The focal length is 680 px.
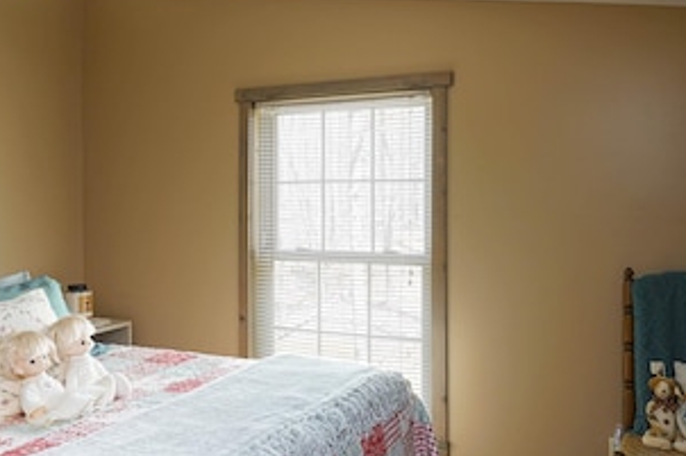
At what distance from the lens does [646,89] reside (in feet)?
9.34

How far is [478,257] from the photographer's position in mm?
3163

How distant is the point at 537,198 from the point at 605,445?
1113 mm

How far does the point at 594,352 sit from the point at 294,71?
6.48ft

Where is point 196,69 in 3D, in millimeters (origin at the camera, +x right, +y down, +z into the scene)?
(-810, -884, 3715)

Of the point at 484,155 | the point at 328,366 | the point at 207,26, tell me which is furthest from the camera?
the point at 207,26

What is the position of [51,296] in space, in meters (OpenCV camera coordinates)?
(-1.20, 0.28, 2.79)

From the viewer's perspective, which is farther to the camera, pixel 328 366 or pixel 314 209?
pixel 314 209

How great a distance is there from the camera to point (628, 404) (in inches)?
112

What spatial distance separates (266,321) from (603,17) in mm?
2215

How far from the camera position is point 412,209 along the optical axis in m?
3.31

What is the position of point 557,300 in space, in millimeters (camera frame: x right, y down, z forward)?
(956, 319, 3035)

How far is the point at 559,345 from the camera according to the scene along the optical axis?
3045mm

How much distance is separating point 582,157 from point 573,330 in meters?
0.76

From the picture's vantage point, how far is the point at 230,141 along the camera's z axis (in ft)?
12.0

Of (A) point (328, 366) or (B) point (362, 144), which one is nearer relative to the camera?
(A) point (328, 366)

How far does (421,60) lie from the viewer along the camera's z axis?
322 centimetres

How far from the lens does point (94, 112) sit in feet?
13.0

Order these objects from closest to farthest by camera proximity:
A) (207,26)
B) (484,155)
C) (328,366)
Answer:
1. (328,366)
2. (484,155)
3. (207,26)

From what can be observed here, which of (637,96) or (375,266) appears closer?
(637,96)

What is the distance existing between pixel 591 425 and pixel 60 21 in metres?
3.46

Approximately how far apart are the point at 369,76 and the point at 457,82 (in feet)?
1.47

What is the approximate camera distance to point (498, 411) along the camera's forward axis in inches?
125
